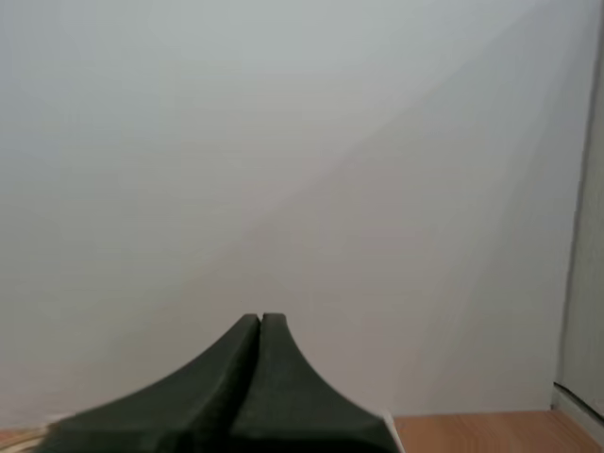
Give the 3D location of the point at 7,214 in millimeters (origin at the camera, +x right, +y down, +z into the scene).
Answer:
(-378, -20, 460)

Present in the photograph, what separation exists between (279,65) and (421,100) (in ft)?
0.612

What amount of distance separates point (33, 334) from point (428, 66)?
641 millimetres

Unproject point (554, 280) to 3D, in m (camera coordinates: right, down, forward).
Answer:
(0.373, 0.075, 0.541)

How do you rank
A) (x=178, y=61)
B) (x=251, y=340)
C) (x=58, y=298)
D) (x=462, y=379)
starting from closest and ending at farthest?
(x=251, y=340) < (x=178, y=61) < (x=58, y=298) < (x=462, y=379)

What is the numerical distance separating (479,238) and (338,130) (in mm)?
253

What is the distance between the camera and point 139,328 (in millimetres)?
507

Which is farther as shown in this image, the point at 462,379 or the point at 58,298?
the point at 462,379

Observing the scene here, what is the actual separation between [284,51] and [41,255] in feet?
1.342

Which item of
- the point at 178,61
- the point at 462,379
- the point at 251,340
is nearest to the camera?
the point at 251,340

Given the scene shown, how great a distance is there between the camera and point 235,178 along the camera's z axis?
0.471m

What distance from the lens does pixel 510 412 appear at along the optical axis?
1.876 feet

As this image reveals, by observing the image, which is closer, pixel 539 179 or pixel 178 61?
pixel 178 61

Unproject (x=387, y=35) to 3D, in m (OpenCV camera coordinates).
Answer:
(0.103, -0.243, 0.452)

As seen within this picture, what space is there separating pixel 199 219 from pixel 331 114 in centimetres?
21.8

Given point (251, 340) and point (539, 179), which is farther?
point (539, 179)

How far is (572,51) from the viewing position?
482mm

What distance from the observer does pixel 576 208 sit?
528mm

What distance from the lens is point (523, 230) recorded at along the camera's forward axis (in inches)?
20.55

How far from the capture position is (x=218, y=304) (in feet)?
1.656

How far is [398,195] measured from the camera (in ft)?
1.622

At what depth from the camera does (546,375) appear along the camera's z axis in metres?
0.564

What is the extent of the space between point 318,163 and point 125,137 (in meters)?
0.243
